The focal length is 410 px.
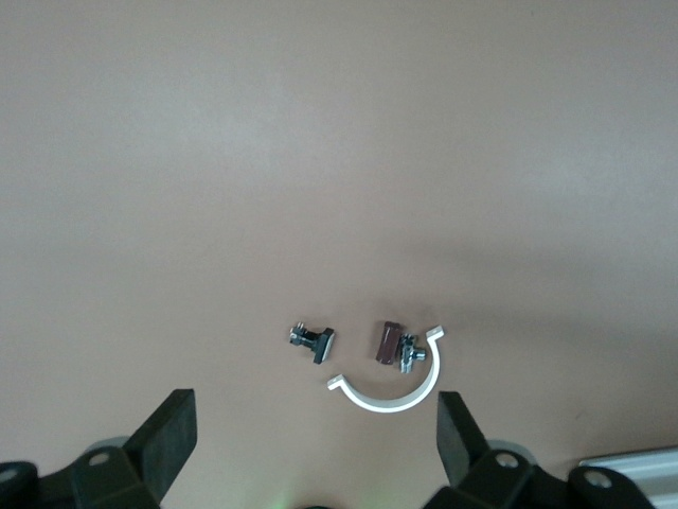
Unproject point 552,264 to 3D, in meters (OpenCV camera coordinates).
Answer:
(0.314, 0.008, 0.612)

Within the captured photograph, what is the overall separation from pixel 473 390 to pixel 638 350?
0.26 m

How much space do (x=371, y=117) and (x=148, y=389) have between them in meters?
0.57

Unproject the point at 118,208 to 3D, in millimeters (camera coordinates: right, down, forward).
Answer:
(-349, -79, 635)

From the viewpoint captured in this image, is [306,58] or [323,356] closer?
[306,58]

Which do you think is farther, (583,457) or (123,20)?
(583,457)

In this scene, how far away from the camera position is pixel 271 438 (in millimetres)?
693

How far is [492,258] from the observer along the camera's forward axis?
2.018 feet

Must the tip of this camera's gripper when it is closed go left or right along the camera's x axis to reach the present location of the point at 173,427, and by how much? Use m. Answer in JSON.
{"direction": "left", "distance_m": 0.044}

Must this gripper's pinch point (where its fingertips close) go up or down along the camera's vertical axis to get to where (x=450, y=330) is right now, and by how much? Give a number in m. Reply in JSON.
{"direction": "down", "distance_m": 0.049}

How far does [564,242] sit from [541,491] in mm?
582

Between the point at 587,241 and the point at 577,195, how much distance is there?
70 millimetres

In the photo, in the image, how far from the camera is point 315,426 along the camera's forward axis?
2.243 ft

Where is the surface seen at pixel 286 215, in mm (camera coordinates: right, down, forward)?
(-84, -65, 622)

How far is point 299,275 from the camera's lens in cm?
63.8

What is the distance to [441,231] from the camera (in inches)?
24.11

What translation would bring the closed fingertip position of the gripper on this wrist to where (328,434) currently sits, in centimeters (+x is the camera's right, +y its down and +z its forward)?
(-1.2, 23.0, 52.0)

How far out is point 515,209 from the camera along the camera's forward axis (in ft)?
1.97

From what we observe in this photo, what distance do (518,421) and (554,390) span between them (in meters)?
0.08

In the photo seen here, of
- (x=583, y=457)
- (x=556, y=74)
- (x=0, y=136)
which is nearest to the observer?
(x=556, y=74)

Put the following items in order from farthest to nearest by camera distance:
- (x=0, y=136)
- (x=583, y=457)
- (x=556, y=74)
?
(x=583, y=457) > (x=0, y=136) > (x=556, y=74)

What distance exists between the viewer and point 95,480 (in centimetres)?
9.6

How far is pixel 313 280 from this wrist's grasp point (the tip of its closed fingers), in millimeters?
476

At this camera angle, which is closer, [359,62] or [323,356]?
[359,62]

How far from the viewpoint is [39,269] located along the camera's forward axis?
66.1 cm

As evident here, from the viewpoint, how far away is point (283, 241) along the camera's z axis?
63.0 cm

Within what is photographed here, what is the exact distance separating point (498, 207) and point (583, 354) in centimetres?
27.0
